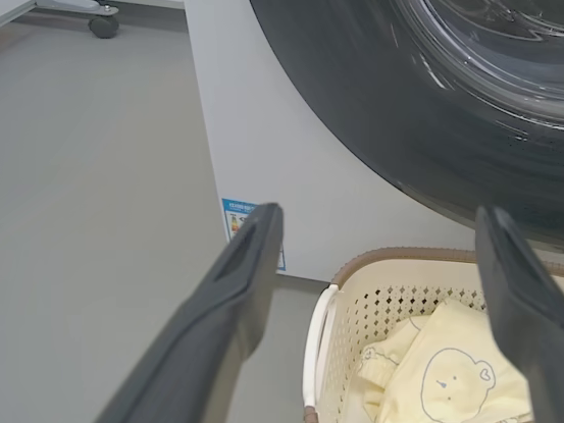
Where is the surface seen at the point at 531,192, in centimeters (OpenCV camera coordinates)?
(19.9, -1.3, 37.9)

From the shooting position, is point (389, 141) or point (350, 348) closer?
point (389, 141)

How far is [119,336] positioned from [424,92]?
0.423 m

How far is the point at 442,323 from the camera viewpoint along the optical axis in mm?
459

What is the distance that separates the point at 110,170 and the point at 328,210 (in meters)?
0.426

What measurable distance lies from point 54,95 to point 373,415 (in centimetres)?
80.1

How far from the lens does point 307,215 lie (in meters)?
0.521

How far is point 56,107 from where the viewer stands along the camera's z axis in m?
0.945

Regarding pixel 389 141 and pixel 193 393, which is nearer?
pixel 193 393

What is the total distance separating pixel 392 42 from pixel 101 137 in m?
0.634

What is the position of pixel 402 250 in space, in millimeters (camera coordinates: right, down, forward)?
(113, 38, 474)

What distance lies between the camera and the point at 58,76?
1.024 meters

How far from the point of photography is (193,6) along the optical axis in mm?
397

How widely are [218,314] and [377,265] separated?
16.02 inches

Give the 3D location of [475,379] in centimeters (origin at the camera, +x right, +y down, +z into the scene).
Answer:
(16.5, 14.5, 42.8)

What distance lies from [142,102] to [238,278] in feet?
2.981

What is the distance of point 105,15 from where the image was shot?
3.666 feet

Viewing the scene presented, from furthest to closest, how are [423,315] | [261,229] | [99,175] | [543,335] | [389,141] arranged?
[99,175] → [423,315] → [389,141] → [261,229] → [543,335]

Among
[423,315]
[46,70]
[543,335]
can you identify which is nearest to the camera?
[543,335]

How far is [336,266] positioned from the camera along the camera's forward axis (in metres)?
0.568

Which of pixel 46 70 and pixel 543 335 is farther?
pixel 46 70

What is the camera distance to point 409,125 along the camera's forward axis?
1.257 feet

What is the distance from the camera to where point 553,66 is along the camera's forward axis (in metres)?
0.357
